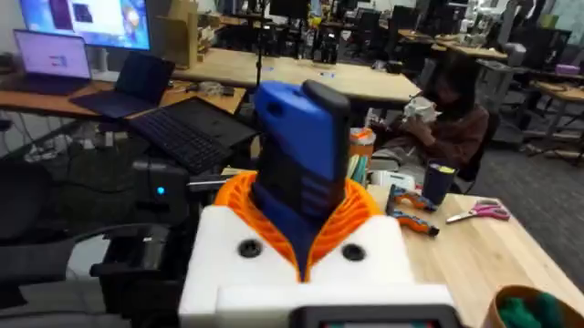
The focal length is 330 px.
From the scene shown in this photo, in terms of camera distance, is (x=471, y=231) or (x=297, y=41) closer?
(x=471, y=231)

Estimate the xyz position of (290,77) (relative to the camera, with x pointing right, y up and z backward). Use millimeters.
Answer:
(-32, 502, -2058)

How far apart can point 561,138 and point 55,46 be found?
4.36 metres

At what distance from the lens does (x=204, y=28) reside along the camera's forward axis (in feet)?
8.29

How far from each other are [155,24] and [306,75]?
934mm

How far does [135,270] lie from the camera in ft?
0.85

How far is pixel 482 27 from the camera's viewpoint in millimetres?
4036

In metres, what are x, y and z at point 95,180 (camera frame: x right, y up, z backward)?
(-1.285, -0.139, -2.140)

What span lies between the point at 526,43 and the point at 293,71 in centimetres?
304.1

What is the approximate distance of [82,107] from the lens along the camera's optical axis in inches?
59.87

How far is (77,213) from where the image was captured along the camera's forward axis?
184.4 cm

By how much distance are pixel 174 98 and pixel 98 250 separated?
5.043 ft

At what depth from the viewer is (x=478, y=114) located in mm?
1486

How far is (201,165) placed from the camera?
92.8cm

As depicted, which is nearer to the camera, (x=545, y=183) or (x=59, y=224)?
(x=59, y=224)

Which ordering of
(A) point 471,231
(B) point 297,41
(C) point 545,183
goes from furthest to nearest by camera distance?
(B) point 297,41, (C) point 545,183, (A) point 471,231

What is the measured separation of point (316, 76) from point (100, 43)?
4.213 ft

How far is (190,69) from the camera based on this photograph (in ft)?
6.60

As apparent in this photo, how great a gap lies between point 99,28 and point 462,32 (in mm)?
4096

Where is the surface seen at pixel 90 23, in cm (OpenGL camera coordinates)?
(-116.4, 77.4, -189.3)

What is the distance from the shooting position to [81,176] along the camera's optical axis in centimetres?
216.4

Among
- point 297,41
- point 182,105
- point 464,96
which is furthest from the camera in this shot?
point 297,41

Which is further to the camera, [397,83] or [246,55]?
[246,55]
